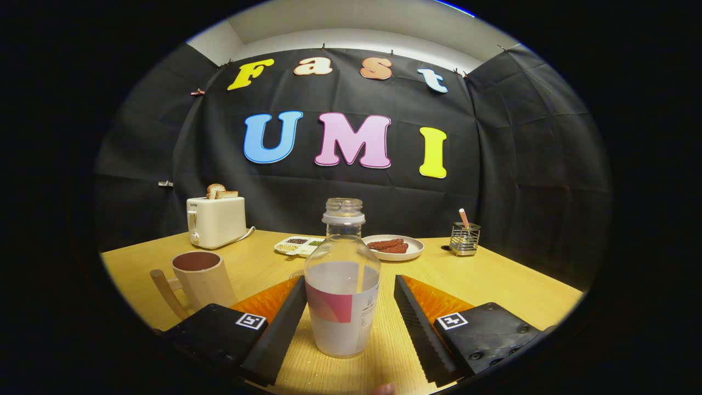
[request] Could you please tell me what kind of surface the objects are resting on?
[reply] They are resting on a light wooden tabletop.
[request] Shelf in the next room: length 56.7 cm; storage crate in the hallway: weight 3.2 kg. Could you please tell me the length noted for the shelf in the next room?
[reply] The shelf in the next room is noted as 56.7 cm long.
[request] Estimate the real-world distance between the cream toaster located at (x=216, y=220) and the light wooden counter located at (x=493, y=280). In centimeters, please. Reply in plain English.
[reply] Straight-line distance, the cream toaster located at (x=216, y=220) to the light wooden counter located at (x=493, y=280): 74.3 cm.
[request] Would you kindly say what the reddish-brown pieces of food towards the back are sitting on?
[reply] The reddish-brown pieces of food are on a white plate.
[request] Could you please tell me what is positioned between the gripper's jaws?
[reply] A clear plastic bottle
